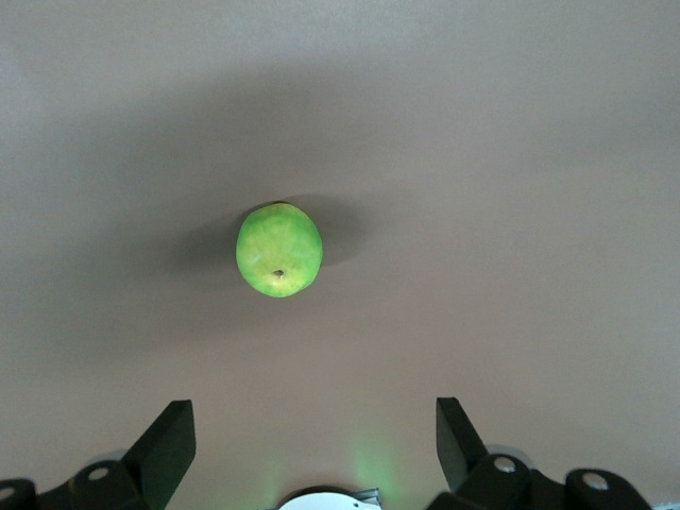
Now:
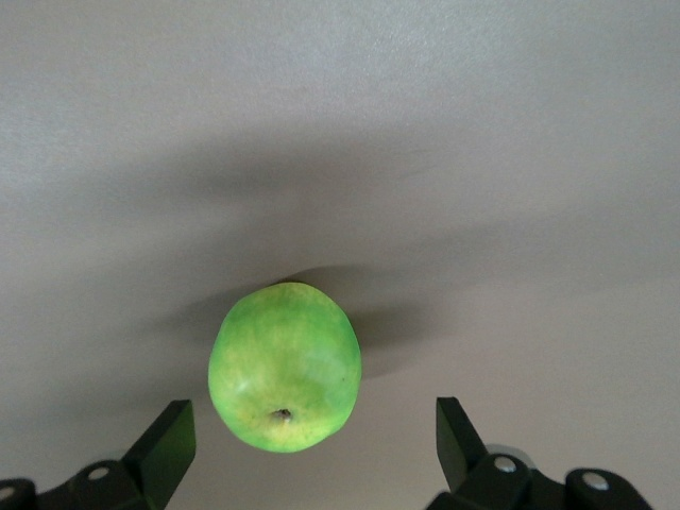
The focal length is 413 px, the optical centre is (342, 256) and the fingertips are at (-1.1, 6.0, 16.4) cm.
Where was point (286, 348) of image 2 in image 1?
[281, 236]
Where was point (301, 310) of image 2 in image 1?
[288, 217]
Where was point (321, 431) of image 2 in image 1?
[300, 283]
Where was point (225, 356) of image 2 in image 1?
[247, 241]
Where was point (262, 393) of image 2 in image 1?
[269, 259]
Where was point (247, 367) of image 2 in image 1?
[260, 246]
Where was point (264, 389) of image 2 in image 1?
[269, 257]
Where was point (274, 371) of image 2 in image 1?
[275, 248]
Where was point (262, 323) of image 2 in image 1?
[268, 223]
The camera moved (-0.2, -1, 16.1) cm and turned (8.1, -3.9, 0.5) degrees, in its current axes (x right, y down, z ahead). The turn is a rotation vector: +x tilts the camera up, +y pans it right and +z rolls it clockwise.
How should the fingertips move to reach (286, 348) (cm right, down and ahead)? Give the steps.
Match in image 1: (281, 236)
Lens distortion: small
Without the rotation = (281, 236) rotated by (-8.1, 3.9, -0.5) degrees = (309, 295)
Parallax in y = 295 - 348 = -53 px
Pixels from centre = 295 - 256 = 39 px
Depth = (focal length · move down - pixels from centre · move ahead) / parallax = (413 · (-1) - 39 · 16.1) / (-53) = (-413 - 627.9) / (-53) = -1040.9 / (-53) = 19.6 cm
Right of the camera = (x - centre x) · depth / focal length = (286 - 342) · 19.6 / 413 = -2.7 cm
Down from the camera = (y - centre y) · depth / focal length = (348 - 256) · 19.6 / 413 = 4.4 cm
Offset = (right, down, depth) - fingertips = (-2.7, 4.4, 19.6) - (-1.1, 6.0, 16.4) = (-1.6, -1.6, 3.2) cm
Between the fingers? no
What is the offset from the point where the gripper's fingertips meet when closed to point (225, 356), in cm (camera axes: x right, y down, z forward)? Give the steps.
Match in image 1: (247, 241)
Lens distortion: small
Without the rotation = (247, 241) rotated by (-8.1, 3.9, -0.5) degrees = (276, 300)
Parallax in y = 300 - 356 = -56 px
Pixels from centre = 300 - 256 = 44 px
Depth = (focal length · move down - pixels from centre · move ahead) / parallax = (413 · (-1) - 44 · 16.1) / (-56) = (-413 - 708.4) / (-56) = -1121.4 / (-56) = 20.0 cm
Right of the camera = (x - centre x) · depth / focal length = (225 - 342) · 20.0 / 413 = -5.7 cm
Down from the camera = (y - centre y) · depth / focal length = (356 - 256) · 20.0 / 413 = 4.8 cm
Offset = (right, down, depth) - fingertips = (-5.7, 4.8, 20.0) - (-1.1, 6.0, 16.4) = (-4.6, -1.2, 3.6) cm
Between the fingers? no
